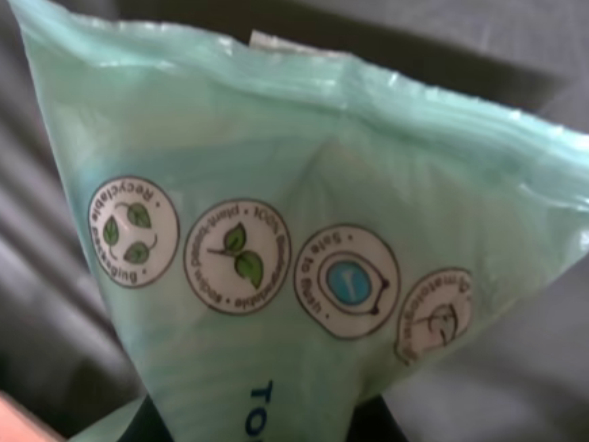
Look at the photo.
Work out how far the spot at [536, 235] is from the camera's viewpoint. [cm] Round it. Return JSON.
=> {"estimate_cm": 9}
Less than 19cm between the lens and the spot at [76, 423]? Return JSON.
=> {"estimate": true}
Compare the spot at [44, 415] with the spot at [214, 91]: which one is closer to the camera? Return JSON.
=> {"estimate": "spot at [214, 91]"}
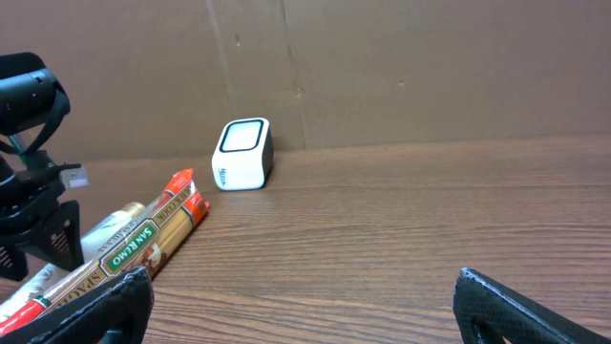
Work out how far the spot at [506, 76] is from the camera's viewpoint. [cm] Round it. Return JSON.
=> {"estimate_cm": 51}
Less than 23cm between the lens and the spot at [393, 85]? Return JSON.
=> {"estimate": false}
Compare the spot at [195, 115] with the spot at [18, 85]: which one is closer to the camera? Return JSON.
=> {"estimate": "spot at [18, 85]"}
